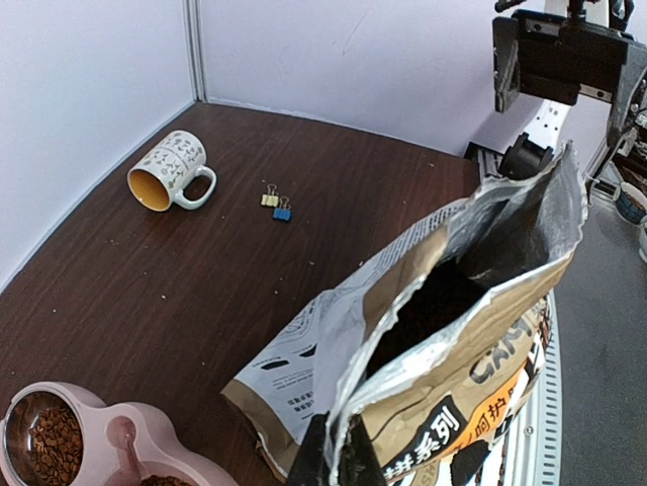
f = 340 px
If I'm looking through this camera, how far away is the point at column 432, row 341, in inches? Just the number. 3.5
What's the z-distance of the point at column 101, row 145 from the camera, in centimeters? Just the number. 55.3
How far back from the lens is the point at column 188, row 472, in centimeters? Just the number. 23.9
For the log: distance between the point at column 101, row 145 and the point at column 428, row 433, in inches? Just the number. 28.5
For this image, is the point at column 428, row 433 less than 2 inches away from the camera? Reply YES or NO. NO
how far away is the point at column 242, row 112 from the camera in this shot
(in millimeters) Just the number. 735
